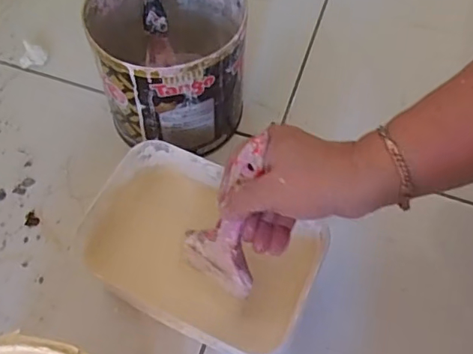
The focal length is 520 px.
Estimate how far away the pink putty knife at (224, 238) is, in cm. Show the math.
Edge pixels: (256, 135), (238, 297)
Physical size across the line of sight ~ 13.1 cm
Apparent size = sqrt((256 - 238)**2 + (297 - 135)**2) = 163 px
Distance = focal length * physical size / apparent size = 520 * 13.1 / 163 = 41.8 cm
